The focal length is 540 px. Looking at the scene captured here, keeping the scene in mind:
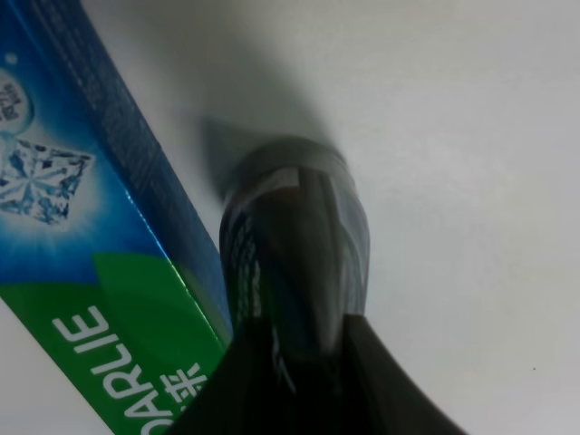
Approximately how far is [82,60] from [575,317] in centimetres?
20.9

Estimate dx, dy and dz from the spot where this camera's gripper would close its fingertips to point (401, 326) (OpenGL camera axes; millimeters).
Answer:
(43, -14, -109)

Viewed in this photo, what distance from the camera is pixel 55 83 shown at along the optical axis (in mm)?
138

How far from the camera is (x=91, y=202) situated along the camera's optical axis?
0.154m

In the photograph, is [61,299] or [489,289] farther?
[489,289]

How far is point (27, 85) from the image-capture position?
0.137 metres

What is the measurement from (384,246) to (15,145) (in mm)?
130

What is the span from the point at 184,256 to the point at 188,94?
53 mm

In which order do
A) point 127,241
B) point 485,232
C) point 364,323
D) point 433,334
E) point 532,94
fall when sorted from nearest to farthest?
point 364,323, point 127,241, point 532,94, point 485,232, point 433,334

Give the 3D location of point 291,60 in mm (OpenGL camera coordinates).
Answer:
(1, 51, -175)

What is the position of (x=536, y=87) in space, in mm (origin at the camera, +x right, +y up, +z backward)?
(81, 44, -181)

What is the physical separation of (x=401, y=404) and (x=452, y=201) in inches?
5.09

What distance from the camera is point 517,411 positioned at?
0.254 meters

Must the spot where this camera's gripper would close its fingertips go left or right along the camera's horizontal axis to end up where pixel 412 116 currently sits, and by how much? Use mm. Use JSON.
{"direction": "right", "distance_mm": 37}

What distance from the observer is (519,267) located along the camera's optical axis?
0.216 m

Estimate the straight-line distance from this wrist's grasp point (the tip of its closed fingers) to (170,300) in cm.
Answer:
6.6

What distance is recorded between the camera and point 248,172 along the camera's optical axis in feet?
0.635

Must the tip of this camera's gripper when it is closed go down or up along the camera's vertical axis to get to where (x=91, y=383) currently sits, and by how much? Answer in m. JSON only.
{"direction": "down", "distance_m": 0.025}

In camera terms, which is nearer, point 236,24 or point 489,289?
point 236,24

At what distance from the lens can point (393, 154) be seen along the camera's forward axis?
0.191 m

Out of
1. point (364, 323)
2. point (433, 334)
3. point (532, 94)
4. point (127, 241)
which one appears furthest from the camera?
point (433, 334)

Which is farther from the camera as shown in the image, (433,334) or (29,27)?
(433,334)

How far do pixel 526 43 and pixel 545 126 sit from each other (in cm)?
3.0

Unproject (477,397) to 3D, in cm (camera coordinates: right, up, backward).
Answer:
(8.6, -8.0, -24.9)

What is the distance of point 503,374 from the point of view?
24.3 centimetres

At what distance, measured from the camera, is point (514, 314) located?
22.7 cm

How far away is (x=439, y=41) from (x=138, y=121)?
0.099m
